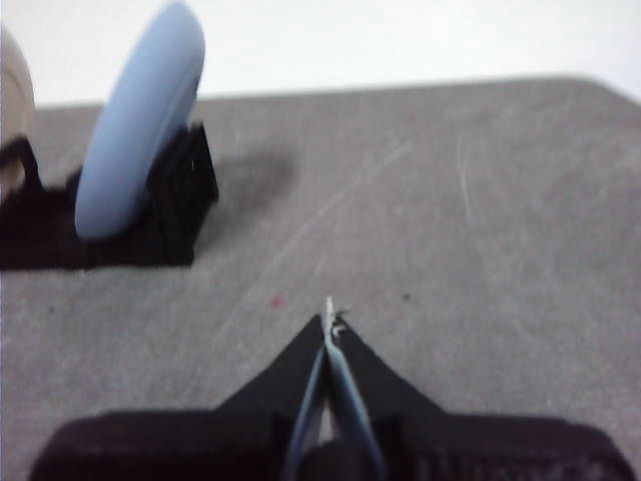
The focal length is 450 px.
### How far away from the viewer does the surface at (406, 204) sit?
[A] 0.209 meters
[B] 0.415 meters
B

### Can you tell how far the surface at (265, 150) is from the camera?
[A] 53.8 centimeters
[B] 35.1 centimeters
A

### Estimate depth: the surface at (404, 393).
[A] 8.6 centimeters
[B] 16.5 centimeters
A

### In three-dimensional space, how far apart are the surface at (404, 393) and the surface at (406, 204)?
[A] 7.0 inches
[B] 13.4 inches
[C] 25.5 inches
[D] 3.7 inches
B

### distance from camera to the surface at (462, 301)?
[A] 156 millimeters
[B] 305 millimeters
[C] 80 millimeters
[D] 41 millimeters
B

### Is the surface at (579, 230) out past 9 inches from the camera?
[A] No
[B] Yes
B

